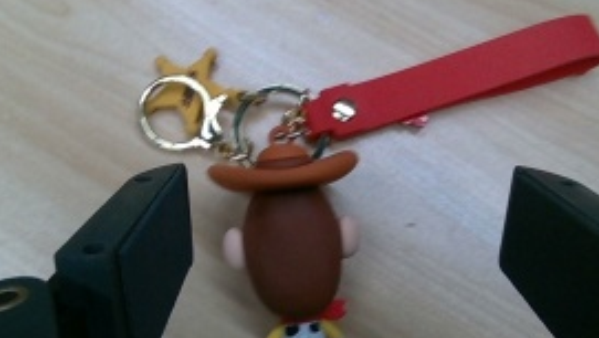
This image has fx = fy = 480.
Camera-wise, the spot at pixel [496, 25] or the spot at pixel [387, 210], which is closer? The spot at pixel [387, 210]
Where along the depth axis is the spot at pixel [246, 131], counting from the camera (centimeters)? ~15.5 cm
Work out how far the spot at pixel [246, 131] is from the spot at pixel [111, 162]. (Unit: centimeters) ~4.2 cm
